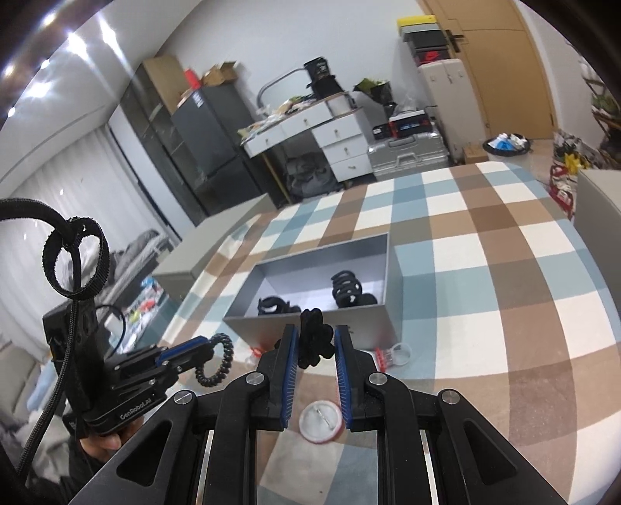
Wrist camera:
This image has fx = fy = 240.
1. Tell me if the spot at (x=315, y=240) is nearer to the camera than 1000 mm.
Yep.
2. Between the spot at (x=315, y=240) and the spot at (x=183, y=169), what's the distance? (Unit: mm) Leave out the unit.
2464
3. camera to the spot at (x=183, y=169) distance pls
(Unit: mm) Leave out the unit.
2129
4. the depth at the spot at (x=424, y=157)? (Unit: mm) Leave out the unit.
1145
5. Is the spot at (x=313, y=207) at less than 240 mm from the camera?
Nope.
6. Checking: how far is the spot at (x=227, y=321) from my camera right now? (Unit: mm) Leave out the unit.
245
